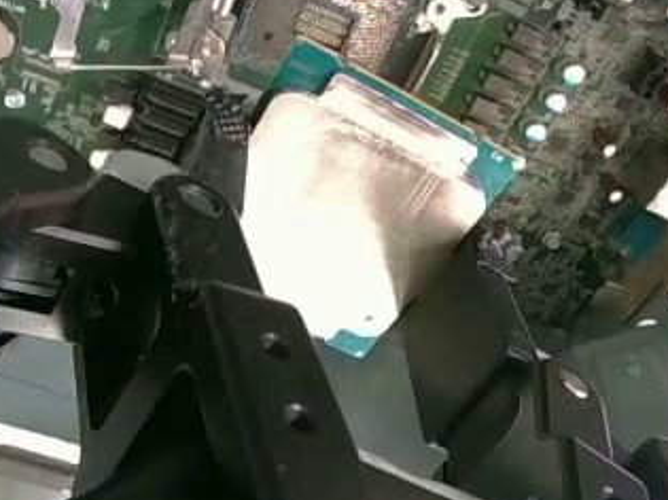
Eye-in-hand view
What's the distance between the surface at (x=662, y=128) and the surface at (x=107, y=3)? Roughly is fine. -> The surface at (x=107, y=3) lies at a distance from the surface at (x=662, y=128) of about 217 mm.
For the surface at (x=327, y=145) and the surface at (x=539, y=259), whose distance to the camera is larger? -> Of the surface at (x=327, y=145) and the surface at (x=539, y=259), the one farther from the camera is the surface at (x=539, y=259).
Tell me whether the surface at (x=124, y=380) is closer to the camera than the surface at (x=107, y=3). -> yes
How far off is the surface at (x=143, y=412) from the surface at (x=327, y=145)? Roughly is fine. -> The estimated distance from the surface at (x=143, y=412) to the surface at (x=327, y=145) is 60 mm.
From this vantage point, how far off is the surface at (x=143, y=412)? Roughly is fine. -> The camera sees the surface at (x=143, y=412) at a depth of 95 mm.
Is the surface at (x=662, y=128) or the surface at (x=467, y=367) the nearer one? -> Between the surface at (x=662, y=128) and the surface at (x=467, y=367), the one closer to the camera is the surface at (x=467, y=367).
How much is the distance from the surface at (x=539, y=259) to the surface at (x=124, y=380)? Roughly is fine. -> From the surface at (x=539, y=259) to the surface at (x=124, y=380) it is 294 mm.
